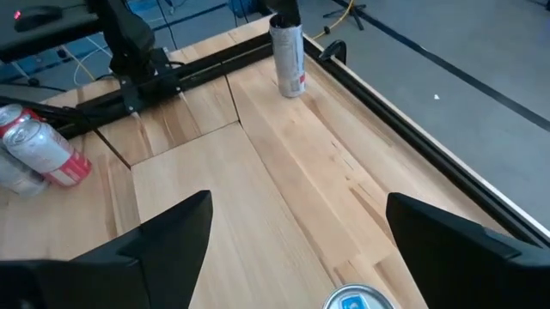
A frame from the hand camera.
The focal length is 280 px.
the canned beverage seen at <37, 145> real width: 2.7 inches
the can seen at <287, 34> depth: 18.8 inches
estimated depth of the canned beverage seen at <37, 145>: 16.9 inches
